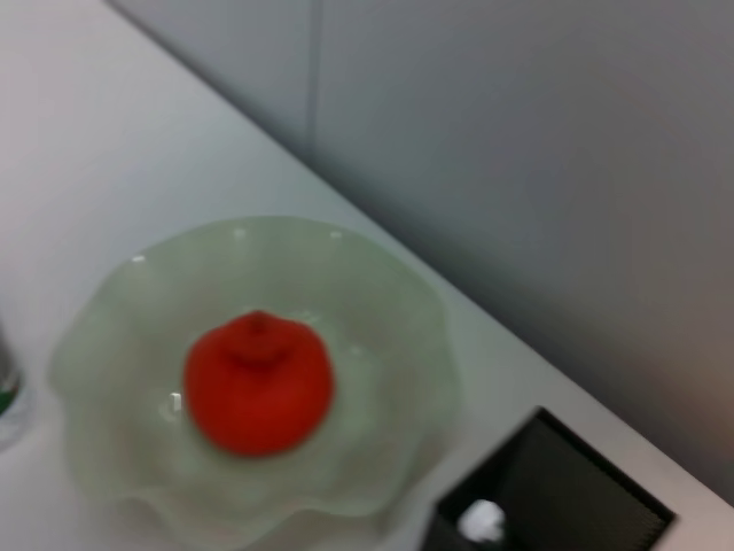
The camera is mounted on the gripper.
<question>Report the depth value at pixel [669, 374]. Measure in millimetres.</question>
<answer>422</answer>
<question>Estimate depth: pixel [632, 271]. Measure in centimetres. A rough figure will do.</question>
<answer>40</answer>
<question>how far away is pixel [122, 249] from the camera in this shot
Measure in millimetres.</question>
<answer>503</answer>
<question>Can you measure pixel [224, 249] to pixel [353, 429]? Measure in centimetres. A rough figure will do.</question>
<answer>14</answer>
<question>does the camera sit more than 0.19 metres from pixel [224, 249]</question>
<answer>Yes.</answer>
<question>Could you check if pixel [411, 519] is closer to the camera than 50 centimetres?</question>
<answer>Yes.</answer>
